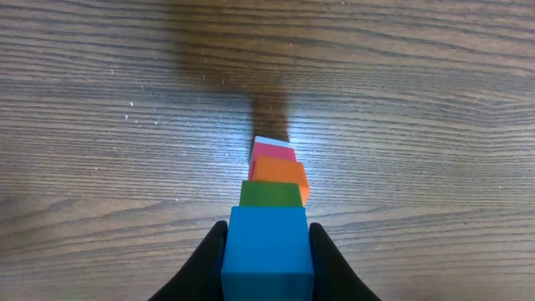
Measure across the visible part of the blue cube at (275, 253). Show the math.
Physical size ≈ 2.5 cm
Endpoints: (225, 253), (310, 253)
Size in the image = 310 - 225 = 85 px
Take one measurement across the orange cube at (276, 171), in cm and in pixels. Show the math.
Physical size ≈ 2.9 cm
Endpoints: (256, 161), (308, 187)
Size in the image = √((308 - 256)² + (187 - 161)²) = 58 px
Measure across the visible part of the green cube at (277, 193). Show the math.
Physical size ≈ 2.4 cm
Endpoints: (241, 193), (300, 194)
Size in the image = √((300 - 241)² + (194 - 193)²) = 59 px
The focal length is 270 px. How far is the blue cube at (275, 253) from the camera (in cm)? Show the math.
Distance from the camera = focal length × physical size / size in the image = 270 × 2.5 / 85 = 7.9 cm
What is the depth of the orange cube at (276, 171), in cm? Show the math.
Distance from the camera = focal length × physical size / size in the image = 270 × 2.9 / 58 = 13.5 cm
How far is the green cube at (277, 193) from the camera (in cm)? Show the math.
Distance from the camera = focal length × physical size / size in the image = 270 × 2.4 / 59 = 11.0 cm
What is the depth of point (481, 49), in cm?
17.8
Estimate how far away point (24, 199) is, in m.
0.22
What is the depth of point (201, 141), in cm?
20.0
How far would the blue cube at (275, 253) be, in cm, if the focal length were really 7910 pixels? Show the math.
Distance from the camera = focal length × physical size / size in the image = 7910 × 2.5 / 85 = 232.6 cm
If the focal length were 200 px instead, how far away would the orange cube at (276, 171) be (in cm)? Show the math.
Distance from the camera = focal length × physical size / size in the image = 200 × 2.9 / 58 = 10.0 cm
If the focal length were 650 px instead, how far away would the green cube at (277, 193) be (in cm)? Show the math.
Distance from the camera = focal length × physical size / size in the image = 650 × 2.4 / 59 = 26.4 cm
